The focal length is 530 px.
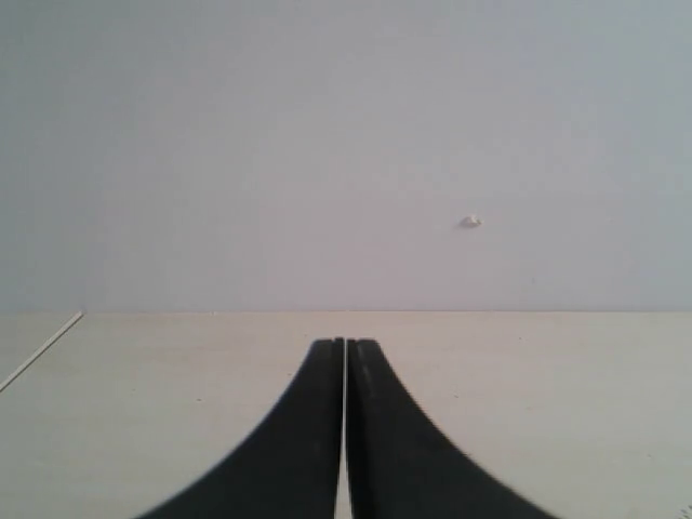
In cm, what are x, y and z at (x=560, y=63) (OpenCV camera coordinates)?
(24.0, -19.1, 59.6)

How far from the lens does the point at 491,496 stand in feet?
0.207

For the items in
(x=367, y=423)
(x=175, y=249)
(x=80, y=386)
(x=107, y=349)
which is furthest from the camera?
(x=175, y=249)

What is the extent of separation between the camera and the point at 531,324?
2.196 feet

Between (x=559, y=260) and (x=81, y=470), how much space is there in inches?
22.41

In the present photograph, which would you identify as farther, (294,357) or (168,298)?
(168,298)

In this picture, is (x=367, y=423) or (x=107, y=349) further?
(x=107, y=349)

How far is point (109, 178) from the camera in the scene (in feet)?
2.138

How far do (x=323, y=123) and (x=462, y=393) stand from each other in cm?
33.4

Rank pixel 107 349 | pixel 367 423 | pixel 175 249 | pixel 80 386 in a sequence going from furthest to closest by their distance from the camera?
pixel 175 249
pixel 107 349
pixel 80 386
pixel 367 423

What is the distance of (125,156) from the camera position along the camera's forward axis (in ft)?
2.104

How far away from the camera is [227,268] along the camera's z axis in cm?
69.3

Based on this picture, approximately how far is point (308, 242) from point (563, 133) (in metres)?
0.332

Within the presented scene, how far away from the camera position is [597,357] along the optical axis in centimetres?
59.3

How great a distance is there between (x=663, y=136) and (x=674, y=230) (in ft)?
0.401

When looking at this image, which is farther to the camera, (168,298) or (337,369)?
(168,298)

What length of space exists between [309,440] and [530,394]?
0.506 meters

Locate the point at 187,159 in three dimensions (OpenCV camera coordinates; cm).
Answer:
(-18.8, -9.1, 64.1)

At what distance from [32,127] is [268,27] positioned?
0.302 meters

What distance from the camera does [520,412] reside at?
1.639 feet

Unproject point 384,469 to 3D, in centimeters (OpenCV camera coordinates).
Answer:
(0.5, 3.0, 6.9)

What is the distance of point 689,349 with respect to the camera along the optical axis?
605 millimetres

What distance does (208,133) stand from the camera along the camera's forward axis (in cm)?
63.0
